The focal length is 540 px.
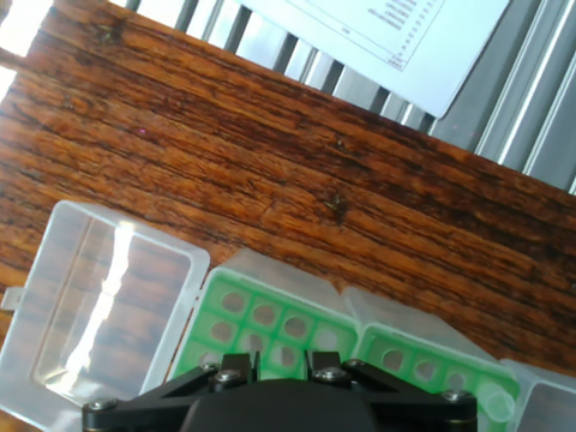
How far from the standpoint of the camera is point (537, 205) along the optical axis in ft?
1.353

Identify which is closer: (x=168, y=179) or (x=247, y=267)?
(x=247, y=267)

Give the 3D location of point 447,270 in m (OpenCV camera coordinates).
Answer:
(0.122, 0.042, 0.416)

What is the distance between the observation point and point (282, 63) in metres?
0.407

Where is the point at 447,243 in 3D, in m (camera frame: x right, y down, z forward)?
(0.122, 0.021, 0.415)

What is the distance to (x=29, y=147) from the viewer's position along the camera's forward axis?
411mm

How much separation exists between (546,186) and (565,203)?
2.0cm

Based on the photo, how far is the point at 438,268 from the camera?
0.416m

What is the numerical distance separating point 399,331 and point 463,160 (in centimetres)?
17.7

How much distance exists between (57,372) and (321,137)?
0.257 meters

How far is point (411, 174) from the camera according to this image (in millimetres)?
411

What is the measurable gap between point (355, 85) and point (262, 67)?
7.2 cm

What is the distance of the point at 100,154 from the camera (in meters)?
0.411

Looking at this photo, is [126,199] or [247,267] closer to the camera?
[247,267]

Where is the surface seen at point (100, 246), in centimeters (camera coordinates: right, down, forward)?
(-14.2, 2.3, 41.1)

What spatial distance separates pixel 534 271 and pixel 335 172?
0.170 metres

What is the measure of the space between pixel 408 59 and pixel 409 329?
0.209m

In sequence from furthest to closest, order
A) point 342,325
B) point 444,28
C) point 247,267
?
1. point 444,28
2. point 247,267
3. point 342,325

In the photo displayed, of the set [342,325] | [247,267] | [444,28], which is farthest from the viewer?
[444,28]

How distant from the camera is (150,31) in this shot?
0.405 m

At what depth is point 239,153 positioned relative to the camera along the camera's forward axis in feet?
1.348

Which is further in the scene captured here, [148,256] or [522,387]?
[148,256]

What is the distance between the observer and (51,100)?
1.341 ft
